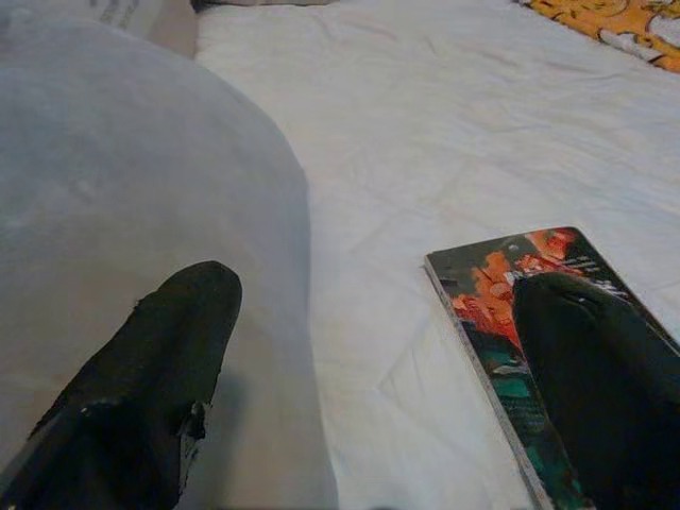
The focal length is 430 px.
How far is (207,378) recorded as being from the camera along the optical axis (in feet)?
0.266

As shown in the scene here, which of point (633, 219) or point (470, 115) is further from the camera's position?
point (470, 115)

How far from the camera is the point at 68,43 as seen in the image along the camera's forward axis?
26.2 cm

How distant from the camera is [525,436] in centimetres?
26.7

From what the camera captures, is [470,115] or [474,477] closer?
[474,477]

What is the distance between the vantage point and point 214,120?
0.884ft

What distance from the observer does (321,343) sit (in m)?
0.324

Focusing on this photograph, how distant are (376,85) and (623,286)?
458mm

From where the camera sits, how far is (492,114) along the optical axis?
1.952ft

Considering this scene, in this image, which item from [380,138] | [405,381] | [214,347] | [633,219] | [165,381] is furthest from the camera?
[380,138]

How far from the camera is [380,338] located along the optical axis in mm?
330

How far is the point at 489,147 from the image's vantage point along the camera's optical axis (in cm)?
53.2

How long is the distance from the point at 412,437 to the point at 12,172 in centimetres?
25.1

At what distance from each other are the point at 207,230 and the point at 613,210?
417 millimetres

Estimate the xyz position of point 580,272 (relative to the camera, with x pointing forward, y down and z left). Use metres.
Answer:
(0.355, 0.012, -0.189)

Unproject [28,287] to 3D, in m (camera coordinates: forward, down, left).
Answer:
(0.127, 0.009, 0.095)

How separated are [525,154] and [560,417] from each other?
495mm

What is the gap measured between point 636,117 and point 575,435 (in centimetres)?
65.6

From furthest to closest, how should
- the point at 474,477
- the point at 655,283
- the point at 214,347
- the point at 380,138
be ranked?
the point at 380,138 → the point at 655,283 → the point at 474,477 → the point at 214,347

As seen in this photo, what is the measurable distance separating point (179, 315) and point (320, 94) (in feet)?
2.025

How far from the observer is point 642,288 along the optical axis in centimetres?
37.2

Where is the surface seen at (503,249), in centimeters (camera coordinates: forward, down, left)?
(38.1, -0.7, -13.5)

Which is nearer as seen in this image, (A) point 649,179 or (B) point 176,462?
(B) point 176,462
